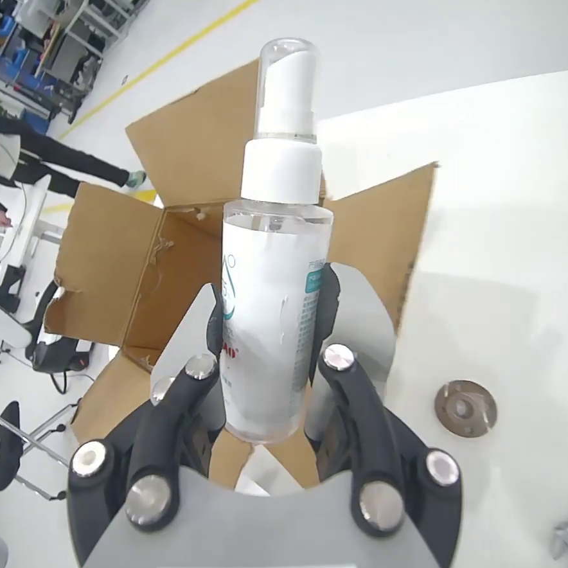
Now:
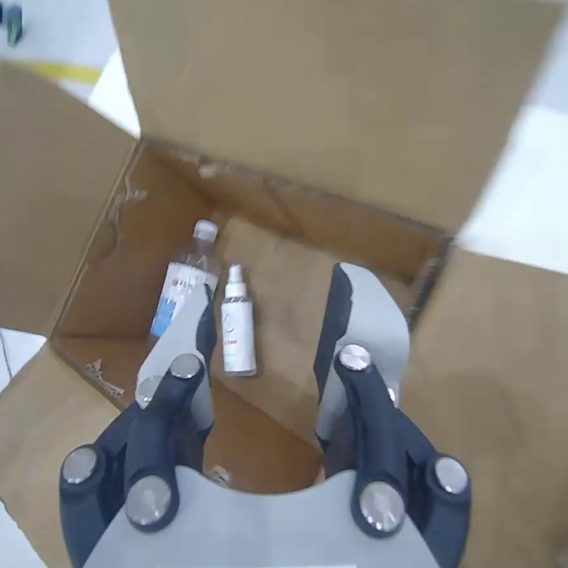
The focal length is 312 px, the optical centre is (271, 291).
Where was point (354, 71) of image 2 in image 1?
[232, 125]
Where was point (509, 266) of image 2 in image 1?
[347, 199]
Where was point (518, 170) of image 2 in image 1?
[439, 143]
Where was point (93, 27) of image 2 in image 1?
hidden
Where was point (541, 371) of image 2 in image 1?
[368, 255]
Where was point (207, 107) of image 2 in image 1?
[186, 175]
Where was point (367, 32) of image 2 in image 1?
[227, 104]
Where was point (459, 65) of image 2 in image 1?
hidden
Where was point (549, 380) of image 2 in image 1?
[372, 259]
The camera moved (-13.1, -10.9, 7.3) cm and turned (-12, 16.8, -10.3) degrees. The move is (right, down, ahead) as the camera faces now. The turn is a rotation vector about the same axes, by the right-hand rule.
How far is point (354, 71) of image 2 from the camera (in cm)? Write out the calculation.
Match in image 1: (232, 125)
Lens distortion: too large to triangulate
Estimated depth ≈ 17.1 cm
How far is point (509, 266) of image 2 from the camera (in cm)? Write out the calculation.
Match in image 1: (347, 199)
Lens distortion: too large to triangulate
Estimated depth ≈ 17.1 cm
